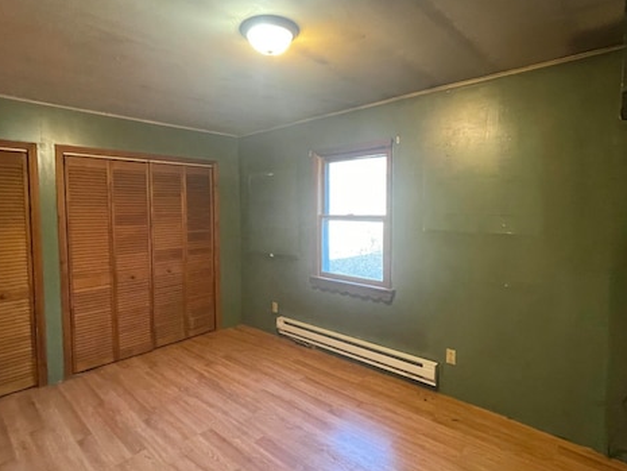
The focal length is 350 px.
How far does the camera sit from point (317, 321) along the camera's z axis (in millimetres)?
3545

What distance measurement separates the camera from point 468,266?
8.33 feet

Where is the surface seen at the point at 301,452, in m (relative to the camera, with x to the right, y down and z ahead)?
(-0.08, 1.27, 2.10)

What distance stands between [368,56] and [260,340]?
9.74ft

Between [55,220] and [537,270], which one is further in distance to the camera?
[55,220]

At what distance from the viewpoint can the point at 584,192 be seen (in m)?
2.06

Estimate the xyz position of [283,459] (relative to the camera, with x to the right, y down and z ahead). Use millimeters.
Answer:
(-173, 1276, 2043)

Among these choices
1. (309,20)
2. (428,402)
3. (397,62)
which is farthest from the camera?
(428,402)

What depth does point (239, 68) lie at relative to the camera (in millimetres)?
2145

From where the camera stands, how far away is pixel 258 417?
7.99ft

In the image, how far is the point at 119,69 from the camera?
7.00 feet

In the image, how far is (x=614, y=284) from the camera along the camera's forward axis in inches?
77.2

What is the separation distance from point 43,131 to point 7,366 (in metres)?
1.87

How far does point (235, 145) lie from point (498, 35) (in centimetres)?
303

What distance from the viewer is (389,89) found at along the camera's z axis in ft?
8.65

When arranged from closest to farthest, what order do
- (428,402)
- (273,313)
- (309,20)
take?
(309,20), (428,402), (273,313)

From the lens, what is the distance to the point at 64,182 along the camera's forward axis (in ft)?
9.56

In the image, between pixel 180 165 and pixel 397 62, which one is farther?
pixel 180 165

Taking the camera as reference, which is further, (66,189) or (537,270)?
(66,189)

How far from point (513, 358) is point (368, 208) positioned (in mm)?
1555

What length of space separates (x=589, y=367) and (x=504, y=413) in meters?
0.64

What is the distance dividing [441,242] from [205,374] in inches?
88.6

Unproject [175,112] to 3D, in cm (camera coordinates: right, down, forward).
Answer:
(-125, -111, 314)
